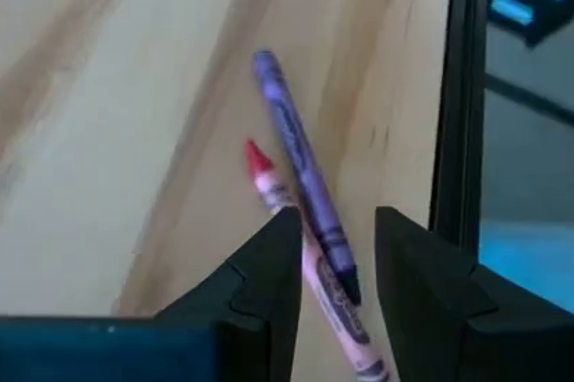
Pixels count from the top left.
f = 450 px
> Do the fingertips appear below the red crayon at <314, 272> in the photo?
no
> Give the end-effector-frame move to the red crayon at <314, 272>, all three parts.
left 0.006 m / down 0.030 m / forward 0.025 m
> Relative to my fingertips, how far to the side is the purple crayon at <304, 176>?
left 0.009 m
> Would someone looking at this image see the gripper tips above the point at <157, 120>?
no
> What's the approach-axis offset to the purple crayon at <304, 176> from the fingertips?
0.044 m
